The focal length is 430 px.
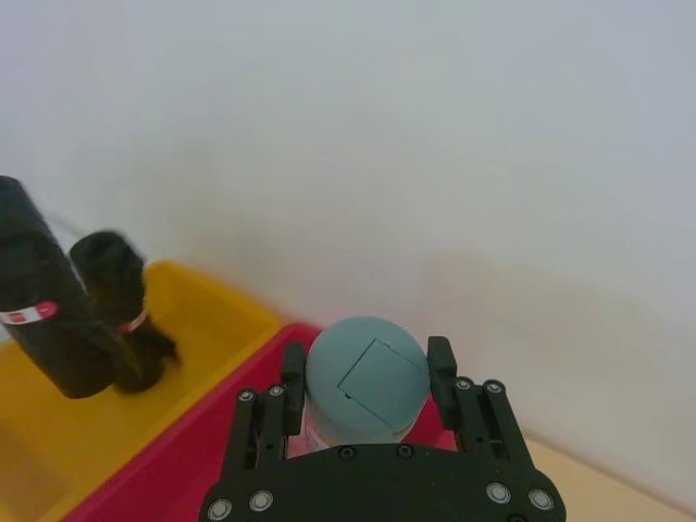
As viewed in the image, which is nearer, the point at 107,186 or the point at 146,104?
the point at 146,104

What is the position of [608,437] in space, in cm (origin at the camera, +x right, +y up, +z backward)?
(18.3, -12.5, -29.9)

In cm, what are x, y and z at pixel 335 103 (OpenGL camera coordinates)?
(-1.0, 10.9, -29.7)

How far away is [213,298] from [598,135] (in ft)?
1.190

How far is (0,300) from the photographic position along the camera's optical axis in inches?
9.36

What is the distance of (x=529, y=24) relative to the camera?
21.5cm

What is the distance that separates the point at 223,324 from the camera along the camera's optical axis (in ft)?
1.473

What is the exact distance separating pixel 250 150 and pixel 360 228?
0.386 ft

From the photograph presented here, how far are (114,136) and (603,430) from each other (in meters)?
0.528

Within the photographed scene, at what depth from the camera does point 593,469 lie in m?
0.305

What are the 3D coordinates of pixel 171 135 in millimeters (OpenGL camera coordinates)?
(-171, 121, -408)

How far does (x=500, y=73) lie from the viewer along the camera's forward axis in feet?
0.761

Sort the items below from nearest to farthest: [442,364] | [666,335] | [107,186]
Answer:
1. [442,364]
2. [666,335]
3. [107,186]

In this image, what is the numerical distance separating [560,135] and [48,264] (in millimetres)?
296

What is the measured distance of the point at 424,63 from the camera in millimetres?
251

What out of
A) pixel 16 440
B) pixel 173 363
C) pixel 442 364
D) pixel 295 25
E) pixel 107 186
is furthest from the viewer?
pixel 107 186

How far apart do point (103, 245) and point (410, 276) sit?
0.787ft

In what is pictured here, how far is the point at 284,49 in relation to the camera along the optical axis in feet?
0.982

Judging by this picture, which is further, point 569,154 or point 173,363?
point 173,363

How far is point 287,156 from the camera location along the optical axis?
0.343 metres

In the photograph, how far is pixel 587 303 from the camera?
0.863 feet

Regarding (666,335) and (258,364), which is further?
(258,364)

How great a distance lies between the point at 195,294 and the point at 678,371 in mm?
414
